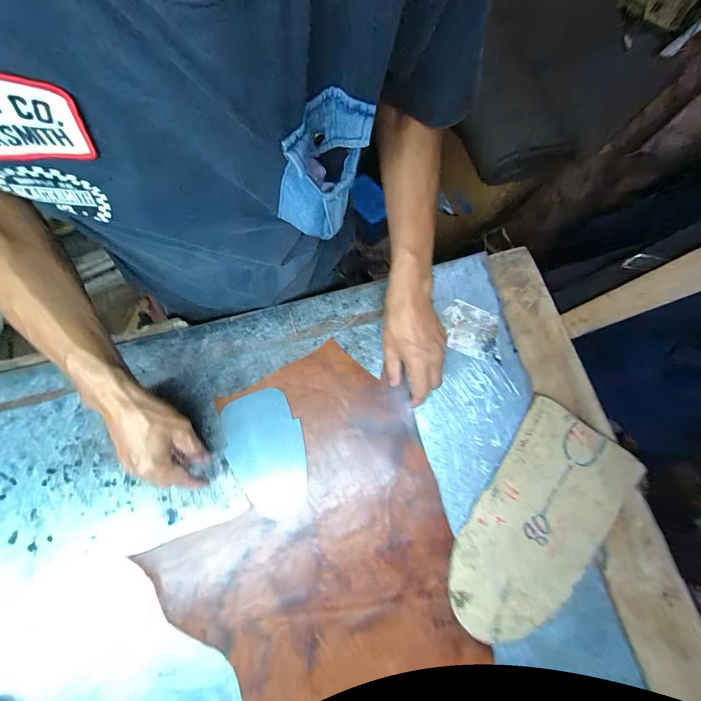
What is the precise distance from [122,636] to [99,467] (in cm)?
20.1

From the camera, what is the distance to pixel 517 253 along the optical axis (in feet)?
1.559

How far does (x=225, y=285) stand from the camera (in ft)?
1.202

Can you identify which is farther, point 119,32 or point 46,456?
point 46,456

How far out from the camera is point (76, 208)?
0.699ft

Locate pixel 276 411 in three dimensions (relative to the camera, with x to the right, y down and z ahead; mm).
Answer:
(-104, 85, 421)

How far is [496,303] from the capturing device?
44.5 cm

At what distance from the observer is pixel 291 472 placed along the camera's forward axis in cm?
40.4

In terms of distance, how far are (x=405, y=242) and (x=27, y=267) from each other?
0.373 metres

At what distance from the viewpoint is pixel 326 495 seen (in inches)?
15.66

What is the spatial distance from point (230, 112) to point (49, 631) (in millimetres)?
592

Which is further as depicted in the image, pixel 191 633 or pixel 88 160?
pixel 191 633

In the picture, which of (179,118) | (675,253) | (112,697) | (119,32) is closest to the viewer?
(119,32)

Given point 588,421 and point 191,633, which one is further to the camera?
point 588,421

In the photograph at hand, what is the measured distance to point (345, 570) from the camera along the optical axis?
1.246ft

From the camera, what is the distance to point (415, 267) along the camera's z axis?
0.344 m

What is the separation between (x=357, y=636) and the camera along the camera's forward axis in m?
0.365

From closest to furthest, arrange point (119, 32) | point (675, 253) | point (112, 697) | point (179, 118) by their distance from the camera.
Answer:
point (119, 32) < point (179, 118) < point (675, 253) < point (112, 697)

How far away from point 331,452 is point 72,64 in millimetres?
397

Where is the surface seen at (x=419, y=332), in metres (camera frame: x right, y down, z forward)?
(0.080, -0.021, 0.353)

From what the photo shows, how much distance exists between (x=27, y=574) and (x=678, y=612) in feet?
2.618

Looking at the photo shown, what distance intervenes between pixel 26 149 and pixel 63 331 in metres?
0.186

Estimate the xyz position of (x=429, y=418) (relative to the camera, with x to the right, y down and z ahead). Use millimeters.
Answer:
(111, 96, 423)
